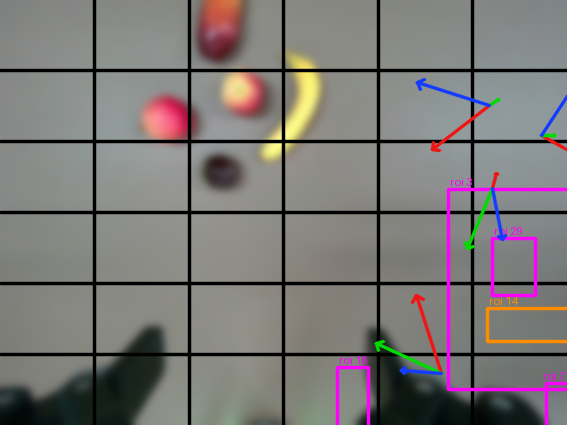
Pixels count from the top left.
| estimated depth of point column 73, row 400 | 10cm |
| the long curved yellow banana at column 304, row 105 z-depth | 57cm |
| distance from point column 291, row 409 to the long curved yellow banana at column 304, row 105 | 60cm |
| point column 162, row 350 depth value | 15cm |
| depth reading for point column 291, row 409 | 70cm |
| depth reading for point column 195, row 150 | 63cm |
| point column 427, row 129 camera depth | 61cm |
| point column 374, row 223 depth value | 64cm |
